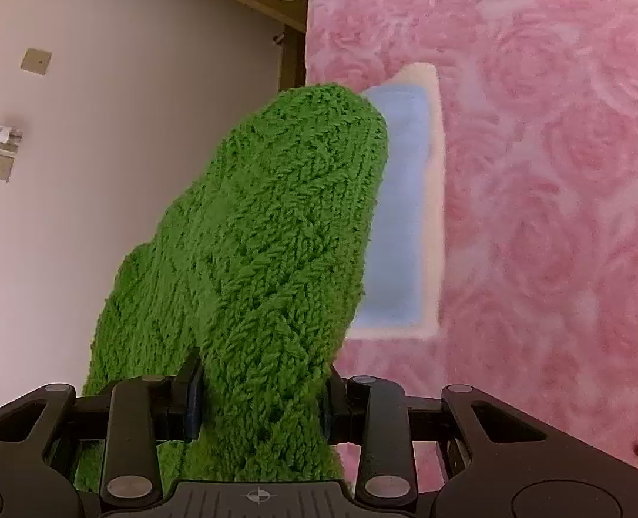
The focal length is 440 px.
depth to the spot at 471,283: 16 in
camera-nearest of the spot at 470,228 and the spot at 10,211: the spot at 470,228
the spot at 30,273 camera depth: 40 in
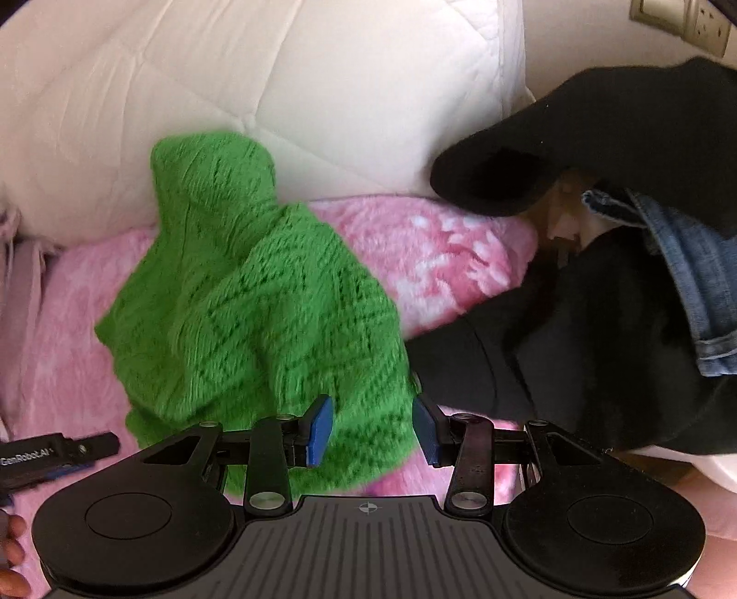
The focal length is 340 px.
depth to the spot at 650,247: 7 in
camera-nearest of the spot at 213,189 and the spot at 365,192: the spot at 213,189
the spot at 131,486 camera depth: 2 in
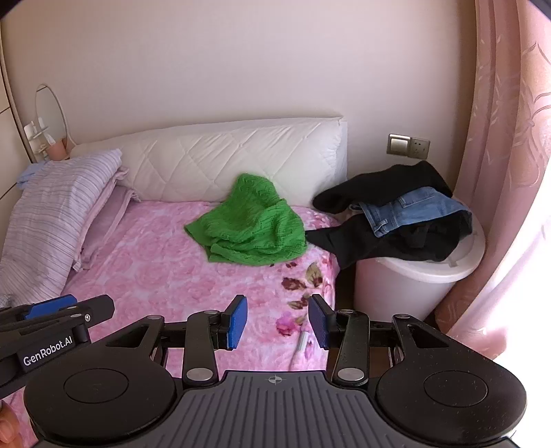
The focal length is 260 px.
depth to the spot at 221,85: 34 in
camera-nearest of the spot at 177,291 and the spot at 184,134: the spot at 177,291
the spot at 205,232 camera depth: 31 in
